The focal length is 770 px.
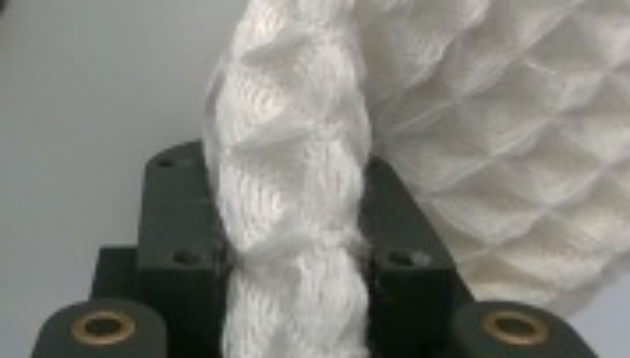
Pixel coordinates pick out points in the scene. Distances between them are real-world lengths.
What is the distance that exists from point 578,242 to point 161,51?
7.7cm

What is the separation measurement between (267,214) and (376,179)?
0.86 inches

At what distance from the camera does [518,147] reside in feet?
0.420

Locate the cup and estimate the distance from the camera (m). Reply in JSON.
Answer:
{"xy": [54, 8], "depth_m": 0.124}

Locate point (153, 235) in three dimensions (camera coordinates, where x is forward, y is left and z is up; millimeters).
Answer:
(83, 18, -6)

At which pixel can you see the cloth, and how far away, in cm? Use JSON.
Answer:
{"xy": [493, 97], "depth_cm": 12.5}

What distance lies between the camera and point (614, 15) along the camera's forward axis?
12.9 cm

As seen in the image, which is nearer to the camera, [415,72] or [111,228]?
[415,72]

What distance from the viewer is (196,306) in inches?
3.10

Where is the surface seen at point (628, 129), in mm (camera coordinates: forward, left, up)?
(134, -50, 8)

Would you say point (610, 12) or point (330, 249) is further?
point (610, 12)

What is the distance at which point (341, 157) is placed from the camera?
3.32 inches

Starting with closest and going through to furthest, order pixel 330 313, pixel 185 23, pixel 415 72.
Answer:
pixel 330 313 < pixel 415 72 < pixel 185 23

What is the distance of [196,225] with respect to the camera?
8.6cm

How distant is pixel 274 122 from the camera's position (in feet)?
0.280

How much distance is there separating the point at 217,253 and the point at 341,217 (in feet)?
0.045

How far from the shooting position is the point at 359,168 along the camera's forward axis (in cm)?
8.5

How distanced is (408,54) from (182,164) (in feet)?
0.113

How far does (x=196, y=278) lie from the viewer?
7.8 cm
